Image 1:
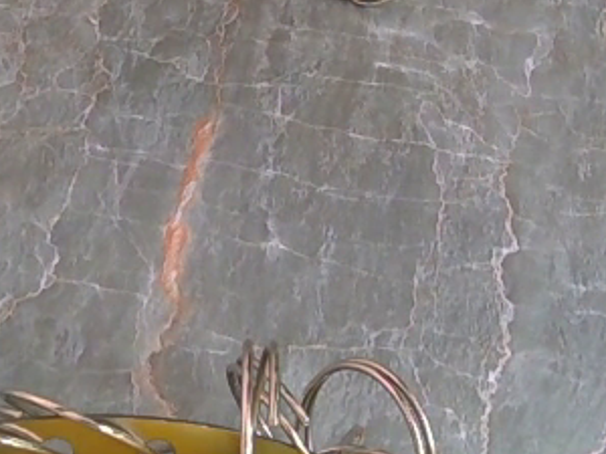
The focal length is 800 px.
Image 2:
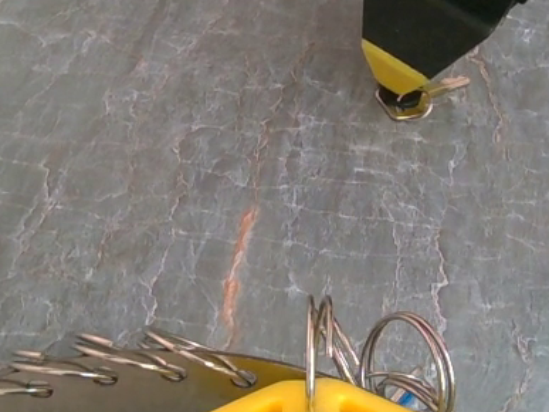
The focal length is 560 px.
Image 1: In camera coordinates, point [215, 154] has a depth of 0.212 m.
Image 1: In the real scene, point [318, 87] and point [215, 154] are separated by 0.037 m, point to point.
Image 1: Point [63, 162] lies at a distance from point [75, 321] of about 0.045 m.
